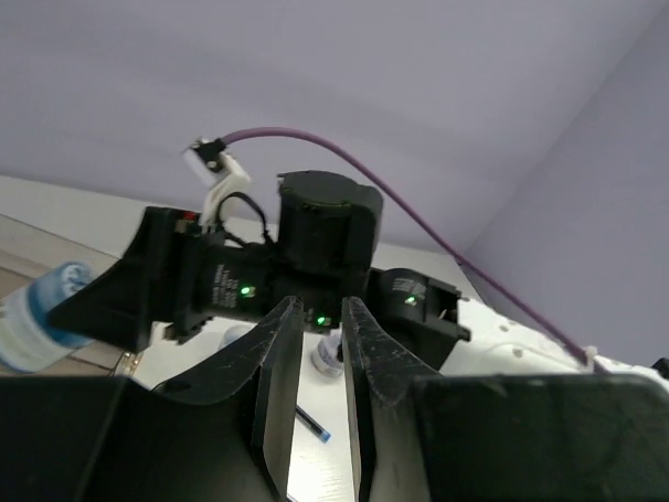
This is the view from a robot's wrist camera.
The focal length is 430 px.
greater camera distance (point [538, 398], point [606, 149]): point [606, 149]
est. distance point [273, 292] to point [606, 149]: 86.3 centimeters
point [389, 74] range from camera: 74.6 centimeters
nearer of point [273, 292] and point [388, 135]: point [273, 292]
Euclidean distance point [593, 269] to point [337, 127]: 59.3 centimeters
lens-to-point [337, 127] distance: 78.5 centimeters
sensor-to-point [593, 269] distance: 87.3 centimeters
